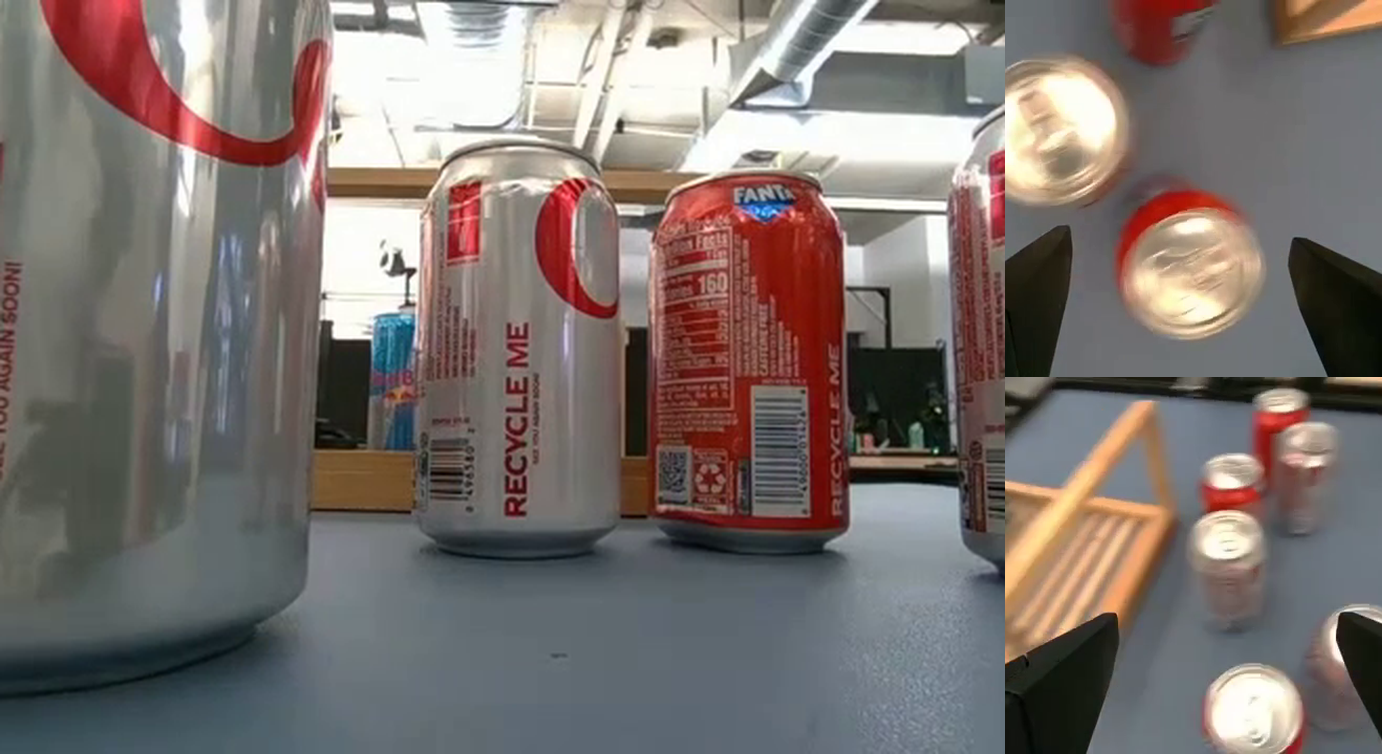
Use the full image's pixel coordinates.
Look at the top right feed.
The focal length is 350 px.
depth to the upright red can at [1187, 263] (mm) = 144
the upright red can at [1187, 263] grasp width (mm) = 61
